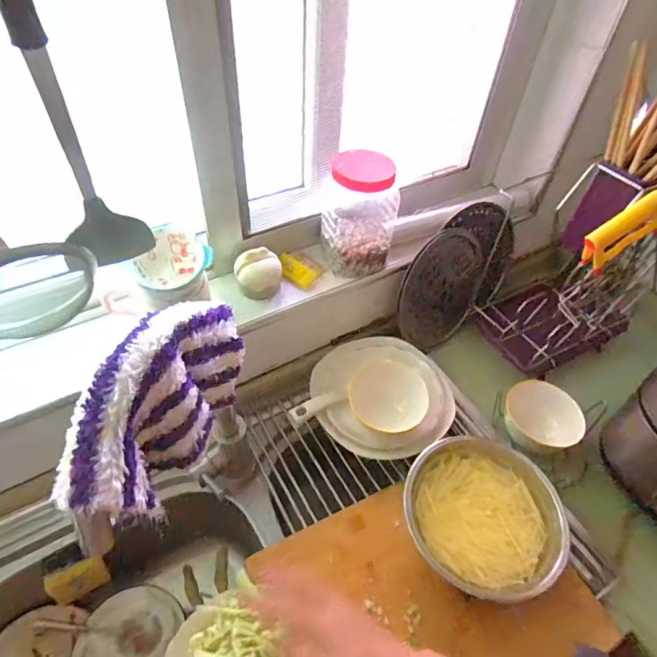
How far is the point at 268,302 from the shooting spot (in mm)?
694

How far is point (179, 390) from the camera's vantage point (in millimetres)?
355

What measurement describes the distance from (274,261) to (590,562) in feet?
1.917

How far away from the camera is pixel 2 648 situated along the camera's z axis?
1.950ft

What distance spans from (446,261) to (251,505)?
19.82 inches

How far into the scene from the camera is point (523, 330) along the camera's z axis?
771 mm

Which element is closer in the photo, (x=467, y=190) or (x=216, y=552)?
(x=216, y=552)

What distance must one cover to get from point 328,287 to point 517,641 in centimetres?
50.0

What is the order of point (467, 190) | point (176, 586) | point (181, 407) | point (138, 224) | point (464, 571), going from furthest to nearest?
point (467, 190) → point (176, 586) → point (464, 571) → point (138, 224) → point (181, 407)

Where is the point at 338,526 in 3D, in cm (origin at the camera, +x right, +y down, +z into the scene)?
(1.2, 25.6, 58.7)

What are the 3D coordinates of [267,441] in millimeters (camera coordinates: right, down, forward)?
(-92, 171, 691)

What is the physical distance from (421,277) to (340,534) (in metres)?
0.438

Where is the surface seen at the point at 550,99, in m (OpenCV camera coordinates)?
(0.365, -0.377, 0.750)

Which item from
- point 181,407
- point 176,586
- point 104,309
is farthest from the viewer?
point 176,586

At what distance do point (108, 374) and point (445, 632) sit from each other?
1.568 feet

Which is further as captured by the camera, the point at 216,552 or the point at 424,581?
the point at 216,552

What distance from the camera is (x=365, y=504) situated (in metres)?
0.607

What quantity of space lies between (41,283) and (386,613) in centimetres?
52.3

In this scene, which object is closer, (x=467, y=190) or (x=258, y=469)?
(x=258, y=469)

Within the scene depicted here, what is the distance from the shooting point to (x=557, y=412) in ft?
2.248

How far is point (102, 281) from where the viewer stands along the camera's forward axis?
591mm

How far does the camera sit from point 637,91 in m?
0.488

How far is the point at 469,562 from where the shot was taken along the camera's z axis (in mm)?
530
